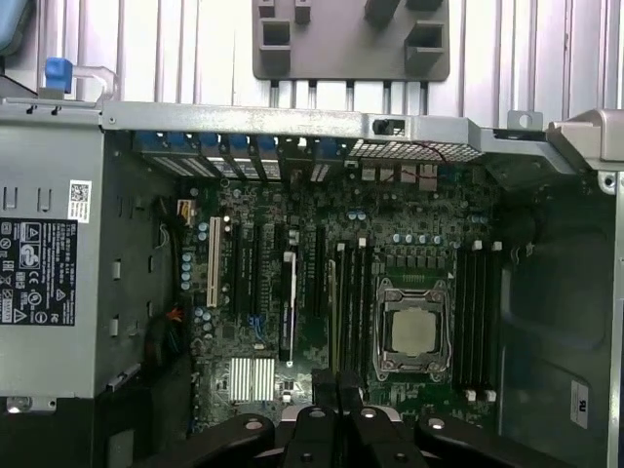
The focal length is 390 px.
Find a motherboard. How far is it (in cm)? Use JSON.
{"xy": [292, 254], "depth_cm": 31.7}
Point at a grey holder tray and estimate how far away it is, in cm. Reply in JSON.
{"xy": [351, 39], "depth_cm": 40.1}
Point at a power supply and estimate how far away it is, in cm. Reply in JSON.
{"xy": [49, 244], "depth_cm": 23.0}
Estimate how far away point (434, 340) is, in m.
0.381
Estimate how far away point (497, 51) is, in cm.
41.5
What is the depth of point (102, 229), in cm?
23.7
